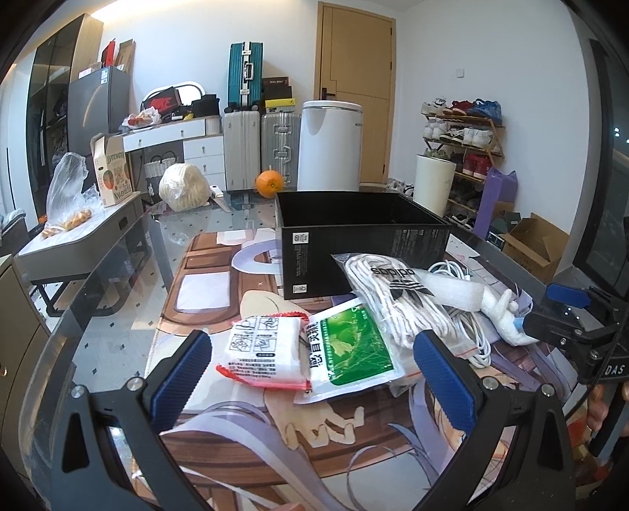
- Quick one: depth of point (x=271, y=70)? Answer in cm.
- 176.9 cm.
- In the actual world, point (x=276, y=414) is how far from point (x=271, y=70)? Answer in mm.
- 2565 mm.
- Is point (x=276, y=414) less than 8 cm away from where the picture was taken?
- Nope.
